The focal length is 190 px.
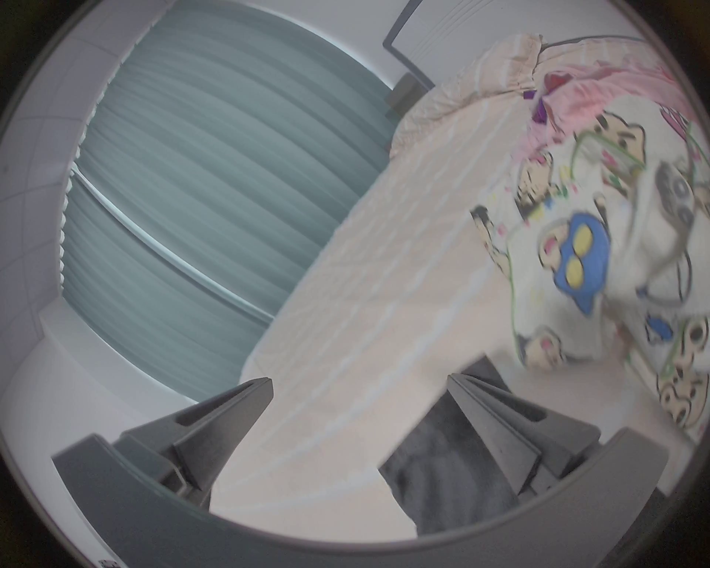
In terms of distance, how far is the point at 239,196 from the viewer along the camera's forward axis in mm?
1020

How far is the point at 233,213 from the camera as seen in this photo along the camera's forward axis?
3.453ft

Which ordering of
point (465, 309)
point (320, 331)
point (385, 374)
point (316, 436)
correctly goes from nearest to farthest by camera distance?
1. point (465, 309)
2. point (385, 374)
3. point (316, 436)
4. point (320, 331)

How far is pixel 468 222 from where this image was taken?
0.215 m

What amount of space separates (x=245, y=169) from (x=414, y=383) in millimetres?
1335

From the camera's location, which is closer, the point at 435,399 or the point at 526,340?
the point at 526,340

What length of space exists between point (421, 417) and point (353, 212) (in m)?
0.798

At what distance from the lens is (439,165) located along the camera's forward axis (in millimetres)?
365

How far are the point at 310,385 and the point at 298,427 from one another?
0.078 m

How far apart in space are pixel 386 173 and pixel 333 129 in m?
0.623

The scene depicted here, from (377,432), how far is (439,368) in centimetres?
9.2

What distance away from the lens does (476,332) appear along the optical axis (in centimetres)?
14.3

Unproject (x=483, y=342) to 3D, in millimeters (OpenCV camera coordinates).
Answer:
(104, 47, 134)

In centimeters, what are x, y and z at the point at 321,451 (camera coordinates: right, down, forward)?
(-4.4, 22.1, 20.2)

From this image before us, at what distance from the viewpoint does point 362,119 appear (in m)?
1.004

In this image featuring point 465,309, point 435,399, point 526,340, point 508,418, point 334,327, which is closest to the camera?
point 508,418

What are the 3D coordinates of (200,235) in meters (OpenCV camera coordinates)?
(-1.028, -0.324, 1.046)

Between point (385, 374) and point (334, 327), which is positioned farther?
point (334, 327)

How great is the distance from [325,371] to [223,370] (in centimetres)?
177.0

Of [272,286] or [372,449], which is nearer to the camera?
[372,449]

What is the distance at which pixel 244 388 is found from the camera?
73mm

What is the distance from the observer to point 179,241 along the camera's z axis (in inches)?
39.98

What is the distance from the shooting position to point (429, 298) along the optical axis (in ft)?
0.689
